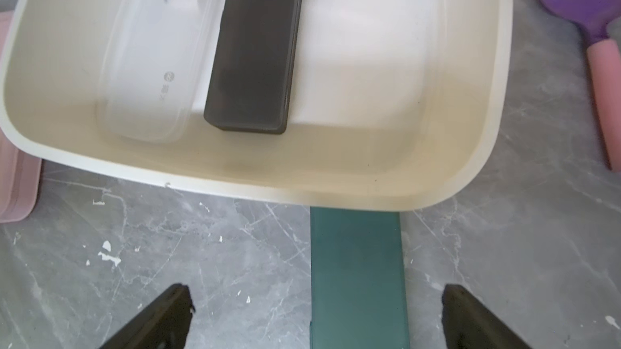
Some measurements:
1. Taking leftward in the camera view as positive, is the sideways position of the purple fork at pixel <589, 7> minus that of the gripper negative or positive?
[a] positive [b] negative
b
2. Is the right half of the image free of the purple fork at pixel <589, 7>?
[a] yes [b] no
b
